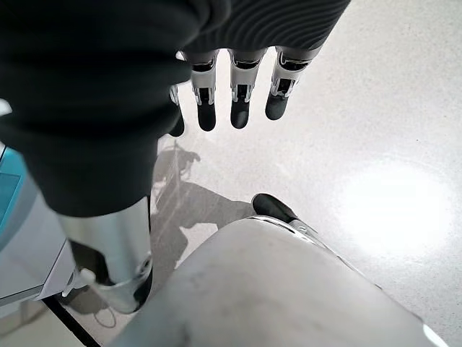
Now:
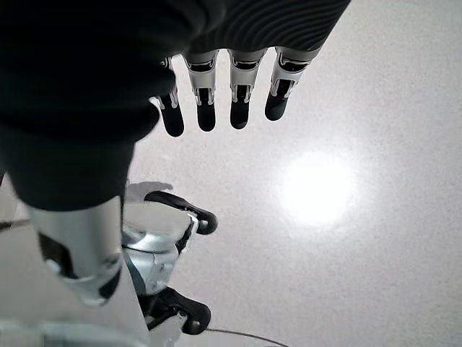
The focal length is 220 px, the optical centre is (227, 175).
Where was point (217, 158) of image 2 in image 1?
[331, 176]
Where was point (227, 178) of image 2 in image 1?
[336, 200]
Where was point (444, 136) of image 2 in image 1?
out of view
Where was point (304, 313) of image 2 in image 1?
out of view
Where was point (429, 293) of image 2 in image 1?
out of view
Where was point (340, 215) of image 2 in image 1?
[454, 277]
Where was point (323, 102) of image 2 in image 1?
out of view
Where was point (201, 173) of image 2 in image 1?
[310, 186]
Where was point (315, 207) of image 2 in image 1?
[427, 259]
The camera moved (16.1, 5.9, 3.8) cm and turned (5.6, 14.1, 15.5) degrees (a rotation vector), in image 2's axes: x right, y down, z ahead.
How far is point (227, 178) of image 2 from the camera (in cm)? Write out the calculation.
In image 1: (336, 200)
Lens distortion: small
Corrected for the turn = (336, 200) rotated by (-5.6, -14.1, -15.5) degrees = (281, 198)
Disparity in x = 281 - 227 = 54 px
Pixels from centre = 281 - 227 = 54 px
Depth = (focal length × move right - pixels from centre × move ahead) / disparity = (220 × 16.1 - 54 × 3.8) / 54 = (3542 - 205.2) / 54 = 3336.8 / 54 = 61.8 cm
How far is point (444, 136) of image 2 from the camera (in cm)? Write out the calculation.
In image 1: out of view, so can't triangulate
Depth ≈ 58.8 cm
